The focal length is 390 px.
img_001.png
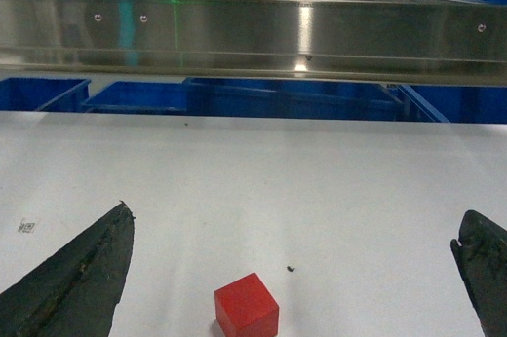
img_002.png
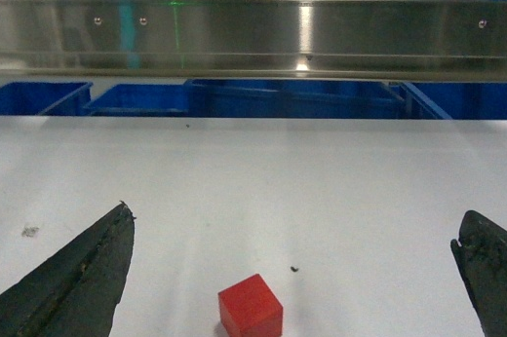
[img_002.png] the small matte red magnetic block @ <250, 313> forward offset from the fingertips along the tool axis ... 3.7 in
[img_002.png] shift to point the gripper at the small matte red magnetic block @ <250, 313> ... 0.7 in left and 6.8 in down
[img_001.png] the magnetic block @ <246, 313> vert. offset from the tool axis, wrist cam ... 6.8 in down
